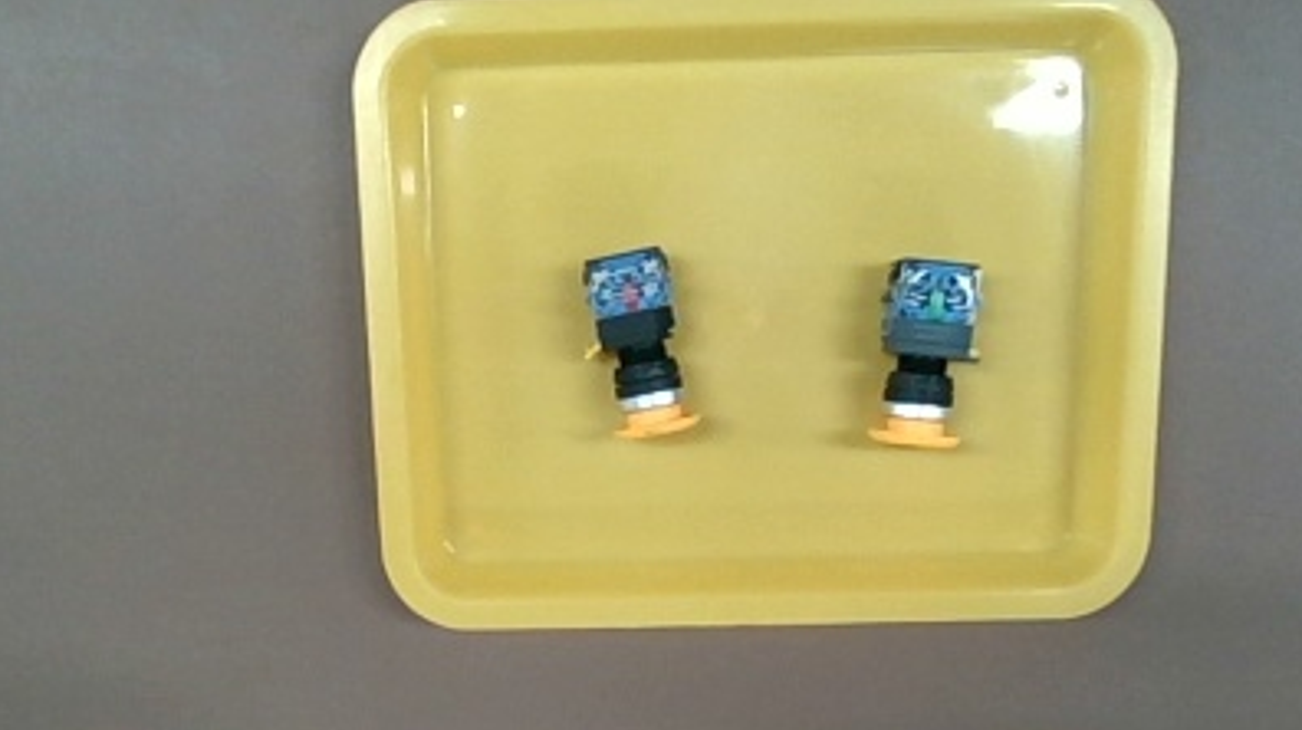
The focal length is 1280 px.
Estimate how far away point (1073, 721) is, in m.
0.587
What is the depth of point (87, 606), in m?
0.597
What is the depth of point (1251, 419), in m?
0.558
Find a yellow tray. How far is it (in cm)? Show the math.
Location: (754, 586)
Opposite edges: (367, 313), (1166, 295)
Size in pixels = √((1166 − 367)² + (313 − 295)²) = 799 px
Physical size ≈ 33.5 cm
Depth = focal length × physical size / size in pixels = 1280 × 33.5 / 799 = 53.7 cm
